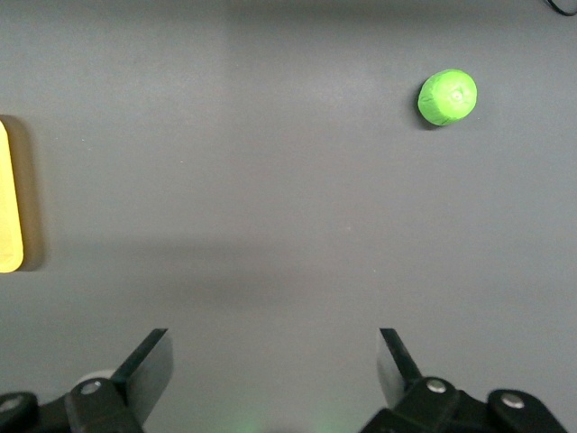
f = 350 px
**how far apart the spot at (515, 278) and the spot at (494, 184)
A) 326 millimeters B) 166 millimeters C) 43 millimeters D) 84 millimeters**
B

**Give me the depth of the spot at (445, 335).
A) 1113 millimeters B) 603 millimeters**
B

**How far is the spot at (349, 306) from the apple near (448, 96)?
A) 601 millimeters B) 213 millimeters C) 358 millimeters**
C

